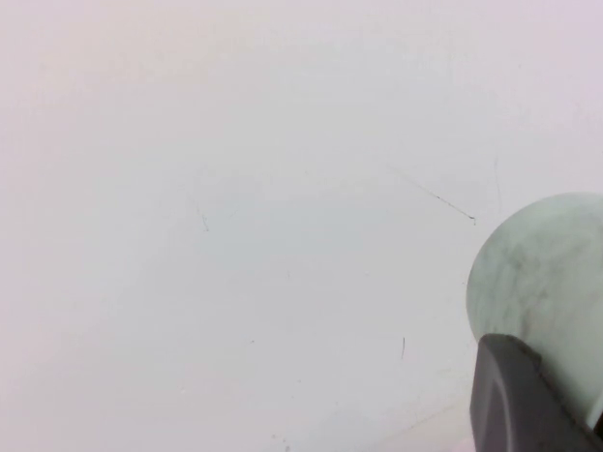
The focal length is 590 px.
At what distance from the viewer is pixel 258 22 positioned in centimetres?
47.1

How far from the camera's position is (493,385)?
103 mm

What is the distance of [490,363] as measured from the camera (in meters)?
0.11

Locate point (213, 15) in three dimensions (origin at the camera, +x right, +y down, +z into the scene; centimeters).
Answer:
(-6.9, -16.5, 46.4)

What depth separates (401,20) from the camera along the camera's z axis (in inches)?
19.28

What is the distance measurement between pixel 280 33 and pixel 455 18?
148 mm

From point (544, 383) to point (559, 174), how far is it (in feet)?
1.64

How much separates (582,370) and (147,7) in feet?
1.43

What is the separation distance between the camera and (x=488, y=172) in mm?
531

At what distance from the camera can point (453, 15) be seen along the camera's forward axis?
1.626 feet

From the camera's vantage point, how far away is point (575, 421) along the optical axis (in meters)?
0.08

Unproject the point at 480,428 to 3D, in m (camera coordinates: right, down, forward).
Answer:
(0.034, 0.038, 0.112)

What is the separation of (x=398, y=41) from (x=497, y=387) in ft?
1.43

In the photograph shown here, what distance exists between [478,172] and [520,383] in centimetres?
46.2

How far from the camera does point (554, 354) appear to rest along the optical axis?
0.10 metres

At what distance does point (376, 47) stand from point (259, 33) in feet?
0.32

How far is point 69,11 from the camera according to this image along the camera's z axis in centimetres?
44.7

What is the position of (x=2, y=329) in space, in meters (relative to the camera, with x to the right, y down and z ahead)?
(-0.247, 0.086, 0.490)
